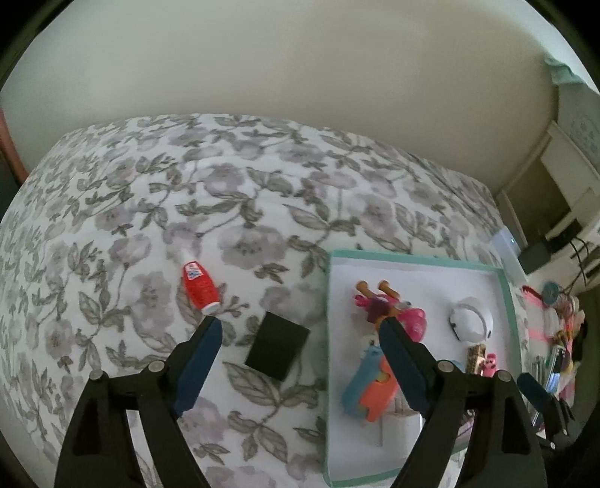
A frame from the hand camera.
Of the floral bedspread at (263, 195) and the matte black boxy charger, the lower depth value goes to the matte black boxy charger.
The true width of the matte black boxy charger is 1.6 inches.
From the glossy red cylindrical bottle at (201, 288) to the matte black boxy charger at (278, 346) it is 3.6 inches.
